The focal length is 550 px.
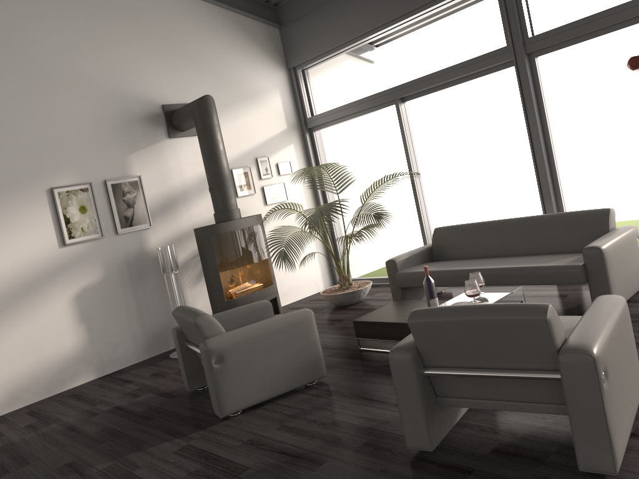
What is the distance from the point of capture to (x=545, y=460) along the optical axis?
7.92 feet

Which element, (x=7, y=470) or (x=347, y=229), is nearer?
(x=7, y=470)

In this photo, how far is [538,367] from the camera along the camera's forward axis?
234cm

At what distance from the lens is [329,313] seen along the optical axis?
20.2 ft

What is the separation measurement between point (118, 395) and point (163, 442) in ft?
4.67

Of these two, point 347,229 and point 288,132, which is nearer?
point 288,132

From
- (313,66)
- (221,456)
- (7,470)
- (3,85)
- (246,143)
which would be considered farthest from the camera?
(313,66)

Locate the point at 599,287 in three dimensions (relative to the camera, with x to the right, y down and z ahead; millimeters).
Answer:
(2068, 516, 4086)

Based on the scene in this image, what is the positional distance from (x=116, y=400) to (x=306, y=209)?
129 inches

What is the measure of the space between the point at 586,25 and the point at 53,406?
5.71 metres

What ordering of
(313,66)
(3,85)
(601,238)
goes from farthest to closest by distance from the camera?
1. (313,66)
2. (3,85)
3. (601,238)

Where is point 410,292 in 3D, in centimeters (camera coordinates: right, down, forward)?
(92, 75, 556)

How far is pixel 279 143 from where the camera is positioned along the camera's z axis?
7.37 metres

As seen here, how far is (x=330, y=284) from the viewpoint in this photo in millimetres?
7717

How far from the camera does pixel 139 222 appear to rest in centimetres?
592

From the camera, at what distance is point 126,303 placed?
18.8 feet

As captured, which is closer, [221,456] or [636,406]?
[636,406]

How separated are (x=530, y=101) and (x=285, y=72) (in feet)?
11.4

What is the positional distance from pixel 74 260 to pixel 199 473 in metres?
3.17

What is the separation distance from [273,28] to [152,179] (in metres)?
2.84

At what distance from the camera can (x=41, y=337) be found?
517 cm

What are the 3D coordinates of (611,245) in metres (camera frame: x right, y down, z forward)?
(2.19, 0.20, 4.14)

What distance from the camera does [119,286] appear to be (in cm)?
571
